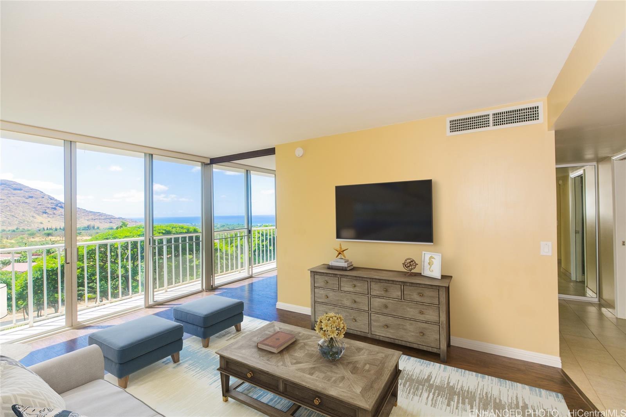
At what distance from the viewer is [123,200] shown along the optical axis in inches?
169

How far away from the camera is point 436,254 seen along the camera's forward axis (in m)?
2.98

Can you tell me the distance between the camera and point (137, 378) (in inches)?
98.2

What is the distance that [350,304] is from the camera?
323 centimetres

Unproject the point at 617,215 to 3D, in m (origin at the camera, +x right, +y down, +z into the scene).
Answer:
(3.99, 0.09, 3.67)

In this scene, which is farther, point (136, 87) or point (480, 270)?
point (480, 270)

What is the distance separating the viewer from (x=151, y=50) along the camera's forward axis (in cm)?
183

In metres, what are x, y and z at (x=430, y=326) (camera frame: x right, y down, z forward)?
(1.15, 1.15, 2.76)

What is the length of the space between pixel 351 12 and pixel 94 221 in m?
4.37

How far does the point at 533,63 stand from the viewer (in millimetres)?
2049

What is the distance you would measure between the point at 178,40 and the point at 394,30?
1302 mm

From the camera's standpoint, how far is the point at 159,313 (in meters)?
4.17

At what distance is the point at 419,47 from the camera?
1.84m

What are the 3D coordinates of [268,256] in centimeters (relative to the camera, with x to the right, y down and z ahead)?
(-116, 125, 725)

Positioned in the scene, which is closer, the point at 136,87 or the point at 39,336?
the point at 136,87

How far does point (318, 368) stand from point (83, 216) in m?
3.90

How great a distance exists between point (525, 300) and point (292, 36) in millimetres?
3145

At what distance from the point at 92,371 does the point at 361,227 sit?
2826 millimetres

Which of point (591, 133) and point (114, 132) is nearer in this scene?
point (591, 133)

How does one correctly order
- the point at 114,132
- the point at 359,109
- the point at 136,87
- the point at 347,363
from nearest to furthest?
the point at 347,363 → the point at 136,87 → the point at 359,109 → the point at 114,132

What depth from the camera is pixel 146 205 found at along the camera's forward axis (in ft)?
14.7

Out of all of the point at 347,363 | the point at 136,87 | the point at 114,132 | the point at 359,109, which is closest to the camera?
the point at 347,363

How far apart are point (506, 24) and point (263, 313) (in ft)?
13.3
